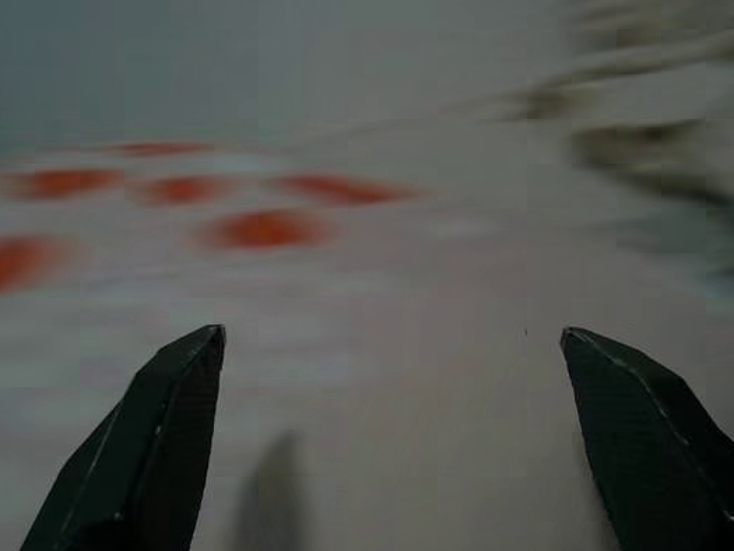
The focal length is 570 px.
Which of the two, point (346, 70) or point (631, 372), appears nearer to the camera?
point (631, 372)

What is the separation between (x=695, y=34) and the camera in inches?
35.51

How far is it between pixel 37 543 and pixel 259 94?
89.8 centimetres

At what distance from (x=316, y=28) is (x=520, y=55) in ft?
1.083

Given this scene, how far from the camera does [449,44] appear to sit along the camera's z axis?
0.908 meters

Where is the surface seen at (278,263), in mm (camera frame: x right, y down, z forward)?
(-30, -4, 190)

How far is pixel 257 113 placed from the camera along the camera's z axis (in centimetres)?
89.6

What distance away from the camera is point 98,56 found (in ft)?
2.782

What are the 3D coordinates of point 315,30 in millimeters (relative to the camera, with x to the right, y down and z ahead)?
(-81, -384, 877)

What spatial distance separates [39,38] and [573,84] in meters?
0.792

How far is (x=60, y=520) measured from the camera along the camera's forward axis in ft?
0.211

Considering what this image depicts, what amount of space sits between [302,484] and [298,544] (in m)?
0.012

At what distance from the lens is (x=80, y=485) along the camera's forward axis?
2.68 inches

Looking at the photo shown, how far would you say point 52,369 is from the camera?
5.67 inches

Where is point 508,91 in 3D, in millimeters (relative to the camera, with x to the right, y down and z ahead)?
(224, -293, 903)

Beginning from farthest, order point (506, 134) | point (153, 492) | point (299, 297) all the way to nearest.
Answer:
point (506, 134) → point (299, 297) → point (153, 492)

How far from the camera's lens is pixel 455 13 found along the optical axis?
894mm

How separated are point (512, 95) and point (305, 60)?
1.076ft

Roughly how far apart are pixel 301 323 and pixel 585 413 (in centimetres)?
8.5

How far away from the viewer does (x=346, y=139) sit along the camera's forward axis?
2.995 ft

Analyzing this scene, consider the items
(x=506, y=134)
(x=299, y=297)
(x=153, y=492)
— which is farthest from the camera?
(x=506, y=134)

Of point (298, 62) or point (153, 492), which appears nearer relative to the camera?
point (153, 492)

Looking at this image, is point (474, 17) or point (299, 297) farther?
point (474, 17)
